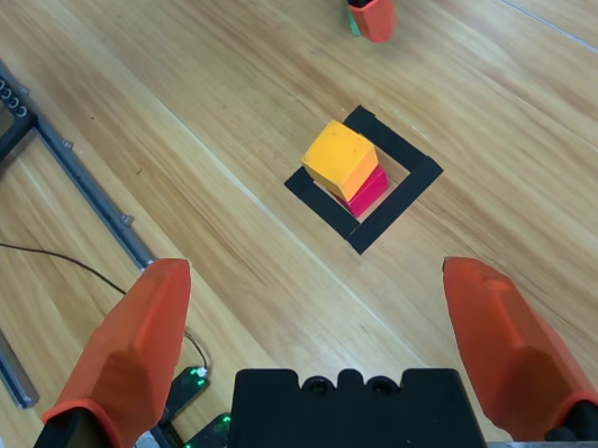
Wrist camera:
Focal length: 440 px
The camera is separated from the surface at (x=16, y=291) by 48.3 centimeters.
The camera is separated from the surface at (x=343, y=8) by 45.5 centimeters.
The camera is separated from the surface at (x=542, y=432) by 9.4 centimeters.
